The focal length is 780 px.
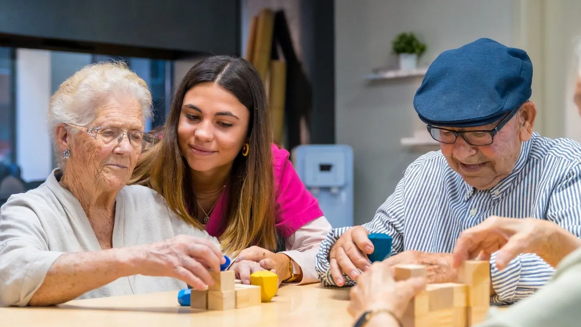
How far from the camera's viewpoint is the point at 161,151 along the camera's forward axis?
101 inches

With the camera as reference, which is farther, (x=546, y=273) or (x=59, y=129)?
(x=59, y=129)

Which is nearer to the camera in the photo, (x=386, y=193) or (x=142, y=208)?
(x=142, y=208)

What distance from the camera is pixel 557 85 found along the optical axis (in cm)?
468

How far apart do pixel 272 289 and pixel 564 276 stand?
947 mm

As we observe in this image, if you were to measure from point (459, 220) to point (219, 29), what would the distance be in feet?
10.6

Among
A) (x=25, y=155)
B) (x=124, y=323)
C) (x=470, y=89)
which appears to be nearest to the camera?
(x=124, y=323)

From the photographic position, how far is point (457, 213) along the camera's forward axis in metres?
2.19

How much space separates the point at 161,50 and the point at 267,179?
8.70ft

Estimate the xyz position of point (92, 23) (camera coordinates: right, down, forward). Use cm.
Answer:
(-115, -82, 458)

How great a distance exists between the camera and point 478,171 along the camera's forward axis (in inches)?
81.4

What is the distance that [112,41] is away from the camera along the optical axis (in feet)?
15.3

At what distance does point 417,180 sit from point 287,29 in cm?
369

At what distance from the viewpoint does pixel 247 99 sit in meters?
2.67

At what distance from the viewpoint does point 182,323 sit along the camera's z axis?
5.01 ft

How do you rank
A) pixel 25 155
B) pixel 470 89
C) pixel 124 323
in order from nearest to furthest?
pixel 124 323 < pixel 470 89 < pixel 25 155

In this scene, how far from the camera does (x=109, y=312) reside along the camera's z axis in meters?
1.67

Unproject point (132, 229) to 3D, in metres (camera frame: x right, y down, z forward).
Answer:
(-0.43, 0.18, 2.15)

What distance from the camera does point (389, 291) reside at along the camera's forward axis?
123 centimetres

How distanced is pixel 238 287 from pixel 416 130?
12.0ft

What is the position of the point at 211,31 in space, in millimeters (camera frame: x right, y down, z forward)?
(-512, -859, 5073)

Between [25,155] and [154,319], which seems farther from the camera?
[25,155]

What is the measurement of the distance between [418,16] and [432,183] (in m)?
3.21
